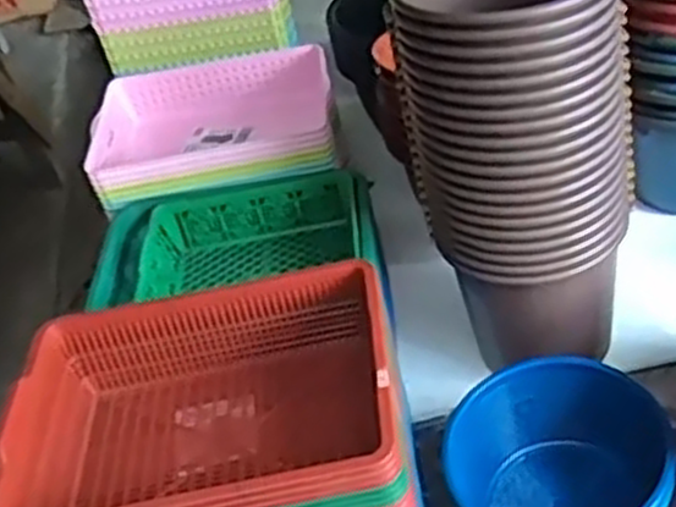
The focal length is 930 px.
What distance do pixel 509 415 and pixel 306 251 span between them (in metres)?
0.39

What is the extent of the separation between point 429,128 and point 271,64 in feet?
1.62

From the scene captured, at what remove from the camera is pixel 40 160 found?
252.5 centimetres

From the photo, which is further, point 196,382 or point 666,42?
point 666,42

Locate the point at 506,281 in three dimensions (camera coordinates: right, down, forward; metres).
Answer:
(0.206, 0.034, 1.114)

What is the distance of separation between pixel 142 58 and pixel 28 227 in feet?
3.61

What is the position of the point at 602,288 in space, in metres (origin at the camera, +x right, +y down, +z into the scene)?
(0.342, 0.046, 1.169)

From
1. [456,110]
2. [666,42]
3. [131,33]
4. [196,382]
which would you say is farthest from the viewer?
[131,33]

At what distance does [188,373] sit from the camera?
1110mm

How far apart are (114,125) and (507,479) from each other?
2.676ft

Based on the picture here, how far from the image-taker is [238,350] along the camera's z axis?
110.2 cm

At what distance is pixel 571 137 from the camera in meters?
1.00

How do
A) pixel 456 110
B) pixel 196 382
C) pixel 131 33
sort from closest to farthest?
pixel 456 110
pixel 196 382
pixel 131 33

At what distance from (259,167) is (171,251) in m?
0.16

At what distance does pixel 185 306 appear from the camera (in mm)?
1077

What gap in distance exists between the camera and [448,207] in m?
1.11

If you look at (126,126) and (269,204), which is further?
(126,126)

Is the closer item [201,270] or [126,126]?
[201,270]

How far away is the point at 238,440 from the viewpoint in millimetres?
1043

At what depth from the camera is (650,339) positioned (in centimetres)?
126.7

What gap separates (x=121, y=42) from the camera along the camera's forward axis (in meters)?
1.48

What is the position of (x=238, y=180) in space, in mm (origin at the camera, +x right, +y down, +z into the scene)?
(-130, -101, 1319)

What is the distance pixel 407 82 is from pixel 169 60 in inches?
23.00
